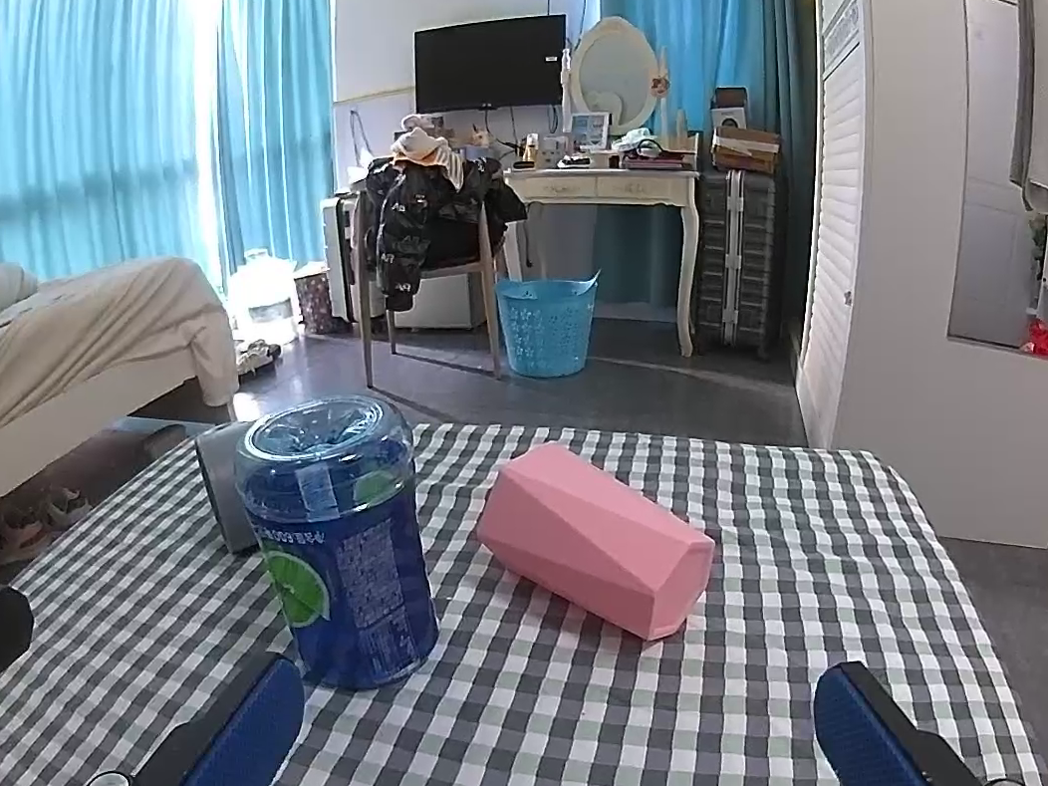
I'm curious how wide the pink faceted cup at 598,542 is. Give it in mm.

Close to 58 millimeters.

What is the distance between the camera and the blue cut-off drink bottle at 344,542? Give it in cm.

That's 20.8 centimeters.

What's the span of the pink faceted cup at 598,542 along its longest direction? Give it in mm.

108 millimeters, roughly.

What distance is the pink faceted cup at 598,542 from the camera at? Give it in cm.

25.9 centimeters.

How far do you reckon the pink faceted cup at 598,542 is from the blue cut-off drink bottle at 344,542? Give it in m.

Just about 0.105 meters.

